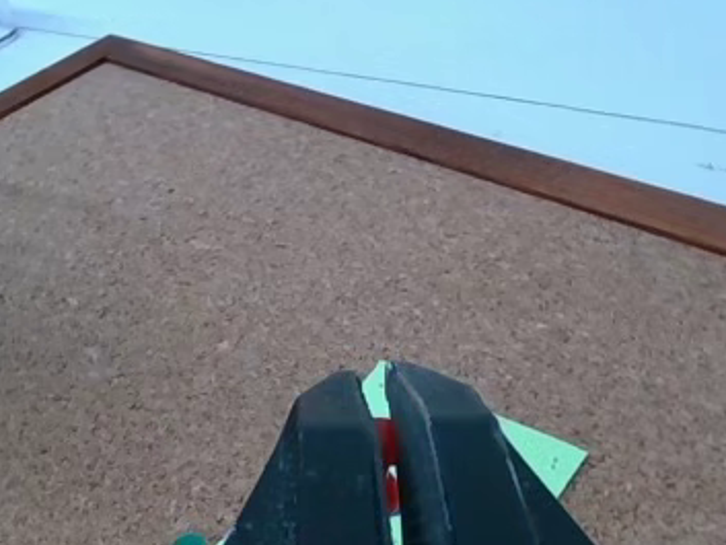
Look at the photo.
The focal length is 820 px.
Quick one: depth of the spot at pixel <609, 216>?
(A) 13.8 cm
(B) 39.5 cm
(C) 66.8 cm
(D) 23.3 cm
D

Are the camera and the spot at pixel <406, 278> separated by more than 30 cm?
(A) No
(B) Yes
A

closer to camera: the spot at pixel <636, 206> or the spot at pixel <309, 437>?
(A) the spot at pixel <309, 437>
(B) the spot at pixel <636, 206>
A

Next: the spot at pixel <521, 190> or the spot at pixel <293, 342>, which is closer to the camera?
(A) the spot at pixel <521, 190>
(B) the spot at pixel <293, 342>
B

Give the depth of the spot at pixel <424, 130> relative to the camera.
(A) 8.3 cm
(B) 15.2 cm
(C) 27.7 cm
C

